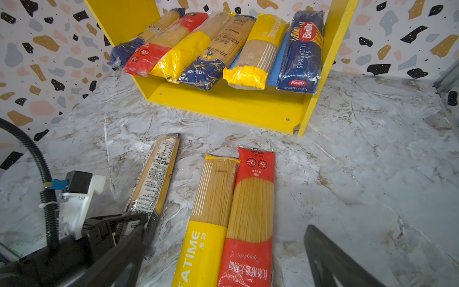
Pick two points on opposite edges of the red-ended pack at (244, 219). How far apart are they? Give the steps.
Real size ≈ 7.7 cm
Opposite edges: (229, 217), (272, 223)
Size in the image = √((272 − 229)² + (223 − 217)²) = 43 px
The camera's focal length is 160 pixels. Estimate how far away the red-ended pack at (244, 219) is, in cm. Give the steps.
Depth = focal length × real size ÷ size in the image = 160 × 7.7 ÷ 43 = 28.7 cm
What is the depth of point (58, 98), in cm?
60.1
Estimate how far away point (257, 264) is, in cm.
25.2
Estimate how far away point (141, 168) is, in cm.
41.7
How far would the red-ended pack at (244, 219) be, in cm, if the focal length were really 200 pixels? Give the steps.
Depth = focal length × real size ÷ size in the image = 200 × 7.7 ÷ 43 = 35.8 cm
